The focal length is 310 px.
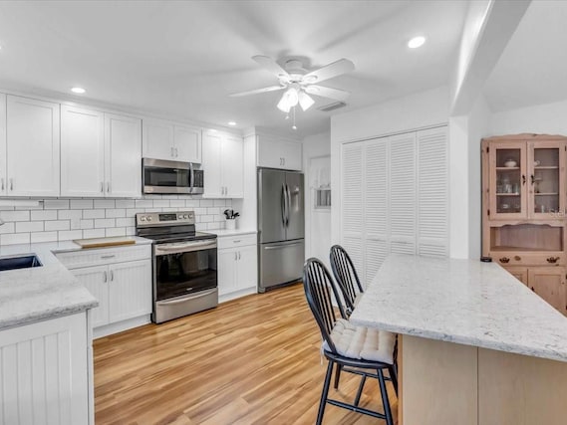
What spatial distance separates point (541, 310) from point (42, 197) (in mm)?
4071

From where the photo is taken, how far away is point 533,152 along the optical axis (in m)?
3.22

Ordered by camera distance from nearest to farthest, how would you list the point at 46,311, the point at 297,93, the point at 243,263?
the point at 46,311
the point at 297,93
the point at 243,263

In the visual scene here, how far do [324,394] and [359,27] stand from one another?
2181mm

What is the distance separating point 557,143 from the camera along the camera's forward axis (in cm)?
318

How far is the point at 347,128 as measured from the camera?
12.1 feet

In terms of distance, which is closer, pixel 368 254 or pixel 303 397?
pixel 303 397

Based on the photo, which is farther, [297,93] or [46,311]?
[297,93]

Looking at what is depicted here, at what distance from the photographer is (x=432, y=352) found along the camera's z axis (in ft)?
4.29

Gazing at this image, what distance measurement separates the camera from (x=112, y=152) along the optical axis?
3346 mm

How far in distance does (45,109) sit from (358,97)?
308cm

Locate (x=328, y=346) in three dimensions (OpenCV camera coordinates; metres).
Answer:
(0.24, 0.71, 1.63)

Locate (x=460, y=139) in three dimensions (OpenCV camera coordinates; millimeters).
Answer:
(1606, -659, 2798)

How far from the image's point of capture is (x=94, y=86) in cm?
280

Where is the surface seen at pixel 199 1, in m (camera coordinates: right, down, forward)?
(-0.46, -1.16, 1.68)

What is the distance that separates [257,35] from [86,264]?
253cm

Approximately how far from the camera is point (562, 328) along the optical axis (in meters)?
1.21

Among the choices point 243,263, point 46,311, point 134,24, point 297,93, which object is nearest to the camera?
point 46,311

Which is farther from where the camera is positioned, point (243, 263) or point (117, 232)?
point (243, 263)

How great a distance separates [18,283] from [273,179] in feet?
11.3

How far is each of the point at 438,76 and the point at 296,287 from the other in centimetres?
339

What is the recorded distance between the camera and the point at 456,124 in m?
2.82

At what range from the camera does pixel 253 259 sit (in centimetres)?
441
